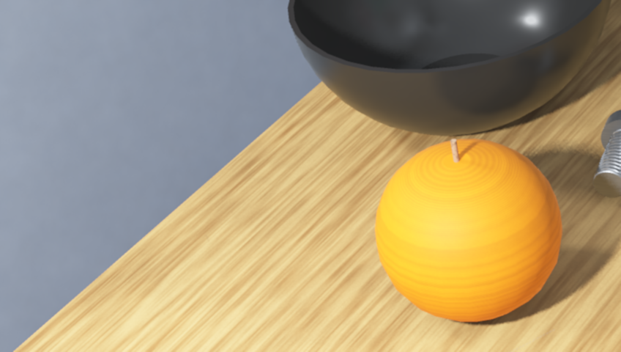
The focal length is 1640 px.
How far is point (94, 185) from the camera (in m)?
1.272
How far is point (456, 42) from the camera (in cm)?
88.7
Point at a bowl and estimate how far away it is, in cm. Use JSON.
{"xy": [446, 45], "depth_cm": 88.7}
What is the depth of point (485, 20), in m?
0.888
